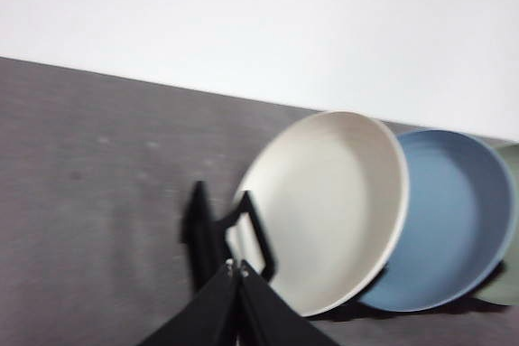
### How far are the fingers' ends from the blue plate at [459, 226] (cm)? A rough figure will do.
~35 cm.

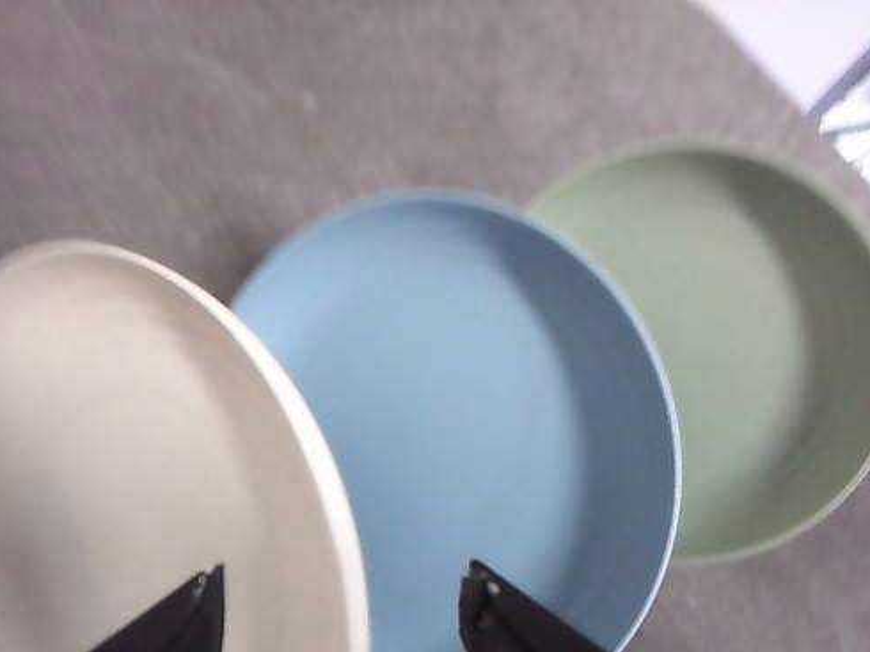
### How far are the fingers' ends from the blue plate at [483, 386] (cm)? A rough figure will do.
~19 cm.

